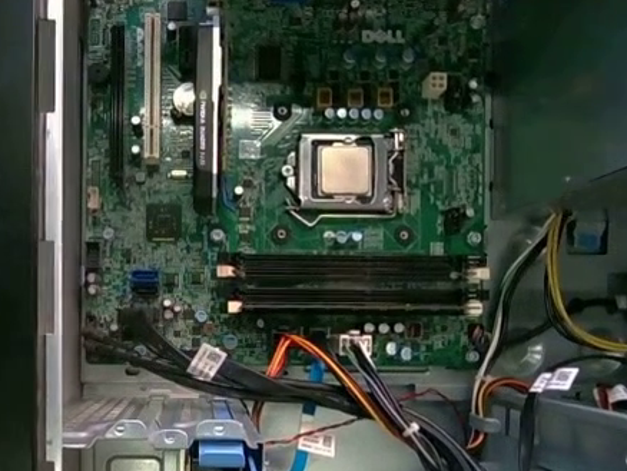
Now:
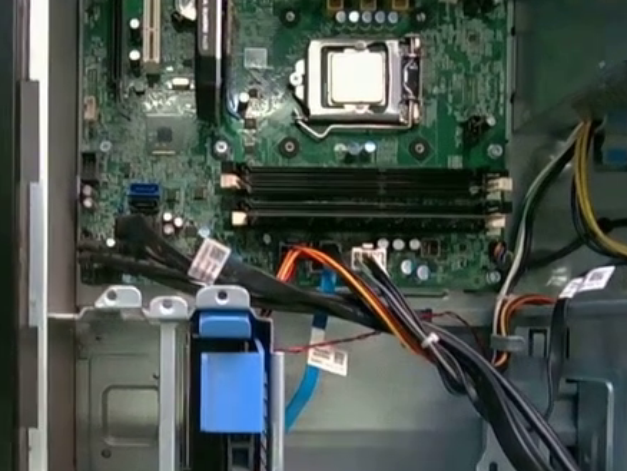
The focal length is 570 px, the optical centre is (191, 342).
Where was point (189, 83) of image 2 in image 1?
[187, 175]
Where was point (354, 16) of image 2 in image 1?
[342, 112]
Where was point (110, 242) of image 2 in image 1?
[114, 327]
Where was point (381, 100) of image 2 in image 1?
[367, 191]
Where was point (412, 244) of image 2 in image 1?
[397, 327]
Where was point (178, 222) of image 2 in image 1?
[177, 308]
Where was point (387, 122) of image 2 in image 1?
[373, 211]
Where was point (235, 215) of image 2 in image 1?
[230, 304]
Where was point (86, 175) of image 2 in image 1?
[90, 263]
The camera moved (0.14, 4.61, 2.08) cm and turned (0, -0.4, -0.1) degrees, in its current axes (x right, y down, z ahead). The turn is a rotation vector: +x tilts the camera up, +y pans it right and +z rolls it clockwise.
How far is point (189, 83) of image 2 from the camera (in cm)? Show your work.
Same point in image 1: (187, 175)
Lens distortion: small
Corrected for the turn = (187, 175) rotated by (0, 0.4, 0.1) degrees = (191, 175)
Disparity in y = 175 − 83 = 92 px
Pixels from centre = 175 − 342 = -167 px
Depth = (focal length × move down − pixels from centre × move ahead) / disparity = (570 × 4.61 − (-167) × 2.08) / 92 = (2627.7 − (-347.36)) / 92 = 2975.06 / 92 = 32.3 cm
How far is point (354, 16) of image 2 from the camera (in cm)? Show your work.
Same point in image 1: (342, 112)
Lens distortion: small
Corrected for the turn = (342, 112) rotated by (0, 0.4, 0.1) degrees = (347, 112)
Disparity in y = 112 − 16 = 96 px
Pixels from centre = 112 − 342 = -230 px
Depth = (focal length × move down − pixels from centre × move ahead) / disparity = (570 × 4.61 − (-230) × 2.08) / 96 = (2627.7 − (-478.4)) / 96 = 3106.1 / 96 = 32.4 cm
